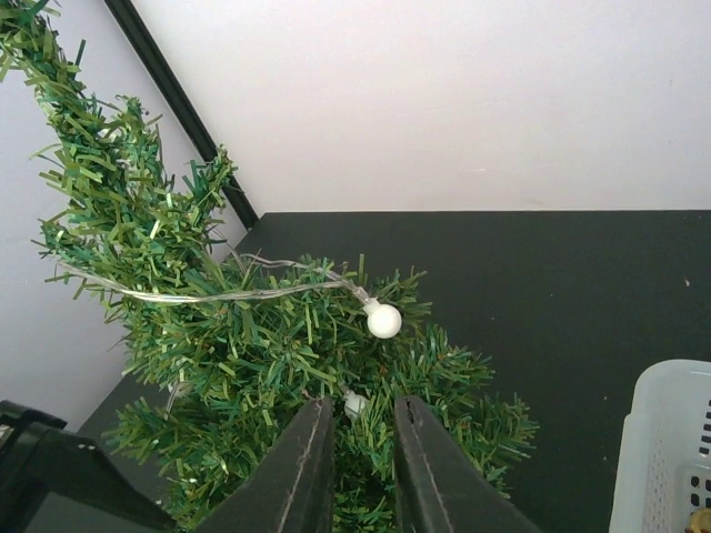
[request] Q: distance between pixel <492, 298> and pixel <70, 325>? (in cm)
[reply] Looks like 68.6 centimetres.
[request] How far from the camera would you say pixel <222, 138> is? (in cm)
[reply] It's 87.6 centimetres away.
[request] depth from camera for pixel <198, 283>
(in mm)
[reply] That's 163 millimetres.
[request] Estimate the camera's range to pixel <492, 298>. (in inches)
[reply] I'd say 23.4 inches.
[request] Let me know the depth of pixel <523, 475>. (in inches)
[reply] That's 16.6 inches.
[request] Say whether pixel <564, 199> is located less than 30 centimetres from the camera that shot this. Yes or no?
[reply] No.
